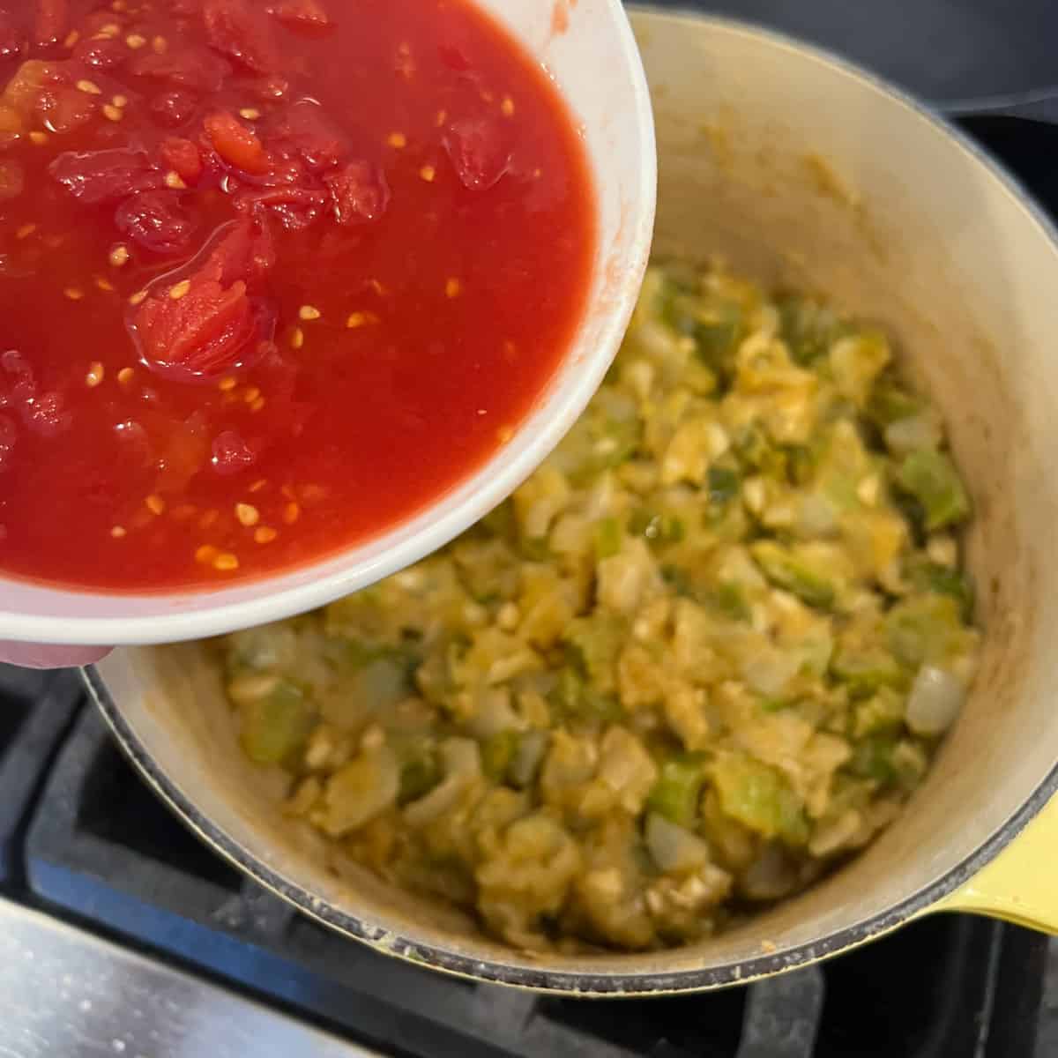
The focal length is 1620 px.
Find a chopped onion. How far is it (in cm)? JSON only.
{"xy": [933, 700], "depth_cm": 35.6}
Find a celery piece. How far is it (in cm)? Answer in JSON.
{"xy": [760, 799], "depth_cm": 34.0}
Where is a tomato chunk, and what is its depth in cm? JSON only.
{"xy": [207, 312], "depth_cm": 26.1}
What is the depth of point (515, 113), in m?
0.291
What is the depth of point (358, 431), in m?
0.264
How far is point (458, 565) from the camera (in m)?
0.372
